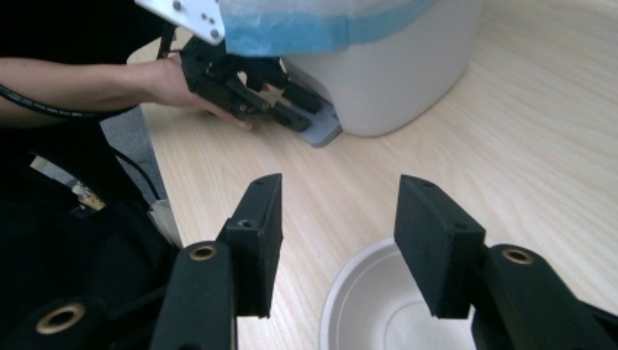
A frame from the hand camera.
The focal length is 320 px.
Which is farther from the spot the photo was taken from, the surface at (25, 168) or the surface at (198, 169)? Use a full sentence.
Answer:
Out of the surface at (25, 168) and the surface at (198, 169), the one further from the camera is the surface at (25, 168).
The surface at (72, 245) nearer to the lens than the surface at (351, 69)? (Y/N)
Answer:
N
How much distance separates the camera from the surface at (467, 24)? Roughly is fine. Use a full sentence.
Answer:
From the look of it, the surface at (467, 24) is 28 centimeters from the camera.
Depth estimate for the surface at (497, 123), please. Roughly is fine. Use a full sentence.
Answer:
Measured from the camera, the surface at (497, 123) is 30 centimeters away.
